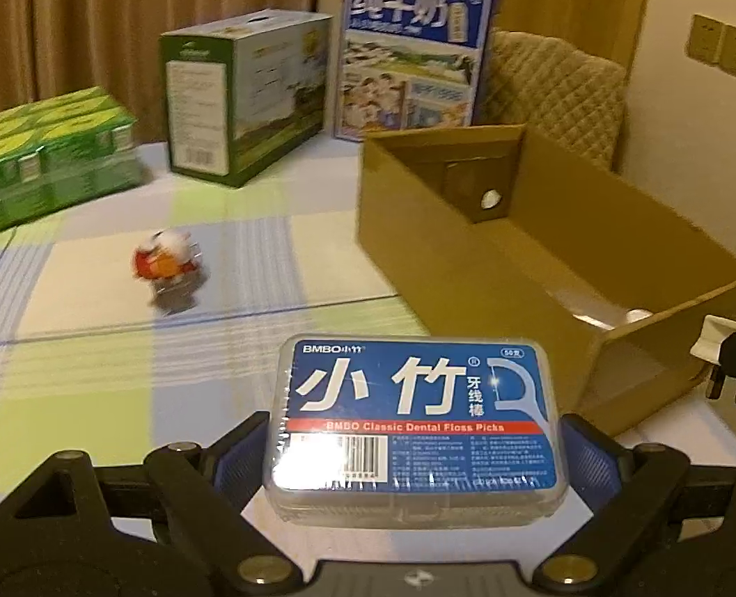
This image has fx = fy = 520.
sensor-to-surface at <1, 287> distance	47.2 centimeters.
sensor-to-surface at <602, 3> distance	84.0 centimeters.
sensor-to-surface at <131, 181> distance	65.1 centimeters.
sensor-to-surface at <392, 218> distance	48.2 centimeters.
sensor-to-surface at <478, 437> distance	13.3 centimeters.
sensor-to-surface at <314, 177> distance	71.6 centimeters.
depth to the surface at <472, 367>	14.7 centimeters.
